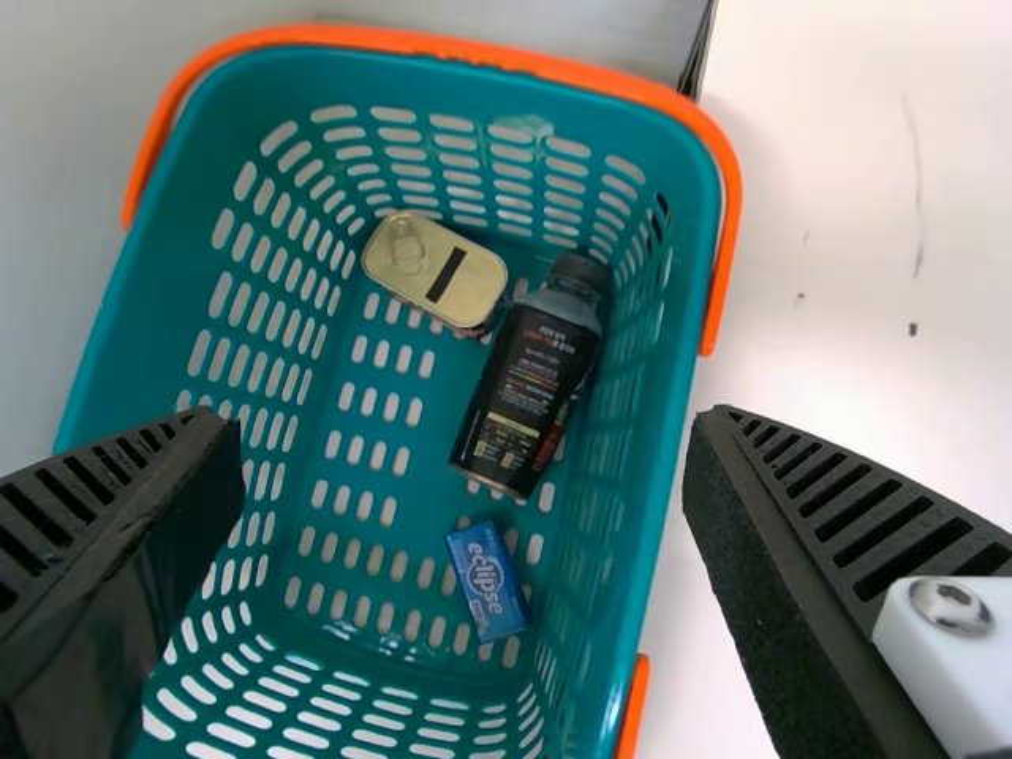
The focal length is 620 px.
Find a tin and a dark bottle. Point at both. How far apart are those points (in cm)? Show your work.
Tin: at (435, 269), depth ≈ 42.9 cm
Dark bottle: at (530, 381), depth ≈ 39.2 cm
Gap across the image ≈ 10.1 cm
Depth gap = 42.9 − 39.2 = 3.7 cm
Distance = √(gap across the image² + depth gap²) = √(10.1² + 3.7²) = 10.8 cm
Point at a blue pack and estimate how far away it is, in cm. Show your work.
Position in the image: (487, 581)
Edges: (469, 526), (505, 636)
Size in pixels = √((505 − 469)² + (636 − 526)²) = 116 px
Real size ≈ 7.5 cm
Distance = focal length × real size ÷ size in pixels = 620 × 7.5 ÷ 116 = 40.1 cm
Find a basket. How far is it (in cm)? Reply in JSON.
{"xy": [117, 342], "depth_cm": 27.4}
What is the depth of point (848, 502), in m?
0.084
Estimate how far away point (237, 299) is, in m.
0.350
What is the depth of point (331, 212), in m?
0.420
